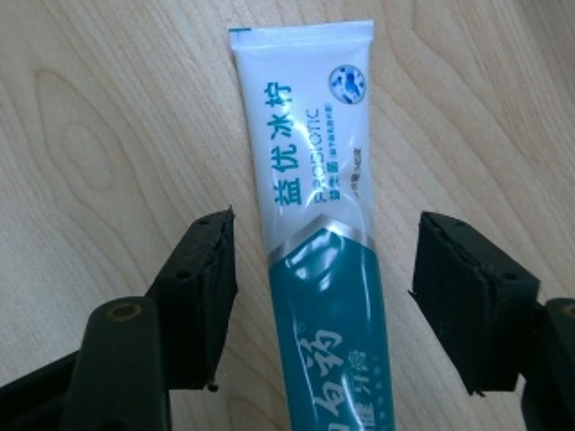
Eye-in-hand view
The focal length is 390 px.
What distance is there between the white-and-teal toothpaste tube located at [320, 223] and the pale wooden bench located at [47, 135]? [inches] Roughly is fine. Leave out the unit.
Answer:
4
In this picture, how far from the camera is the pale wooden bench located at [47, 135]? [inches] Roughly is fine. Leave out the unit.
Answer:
5
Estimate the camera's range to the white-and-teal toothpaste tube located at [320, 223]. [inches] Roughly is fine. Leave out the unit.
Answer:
5
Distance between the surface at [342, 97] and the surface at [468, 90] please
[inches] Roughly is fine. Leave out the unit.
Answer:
2
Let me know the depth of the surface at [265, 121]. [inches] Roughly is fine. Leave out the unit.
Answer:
5
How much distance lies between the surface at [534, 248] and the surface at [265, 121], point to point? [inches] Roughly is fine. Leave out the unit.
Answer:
4
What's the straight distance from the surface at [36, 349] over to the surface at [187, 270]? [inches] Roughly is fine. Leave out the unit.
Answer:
4
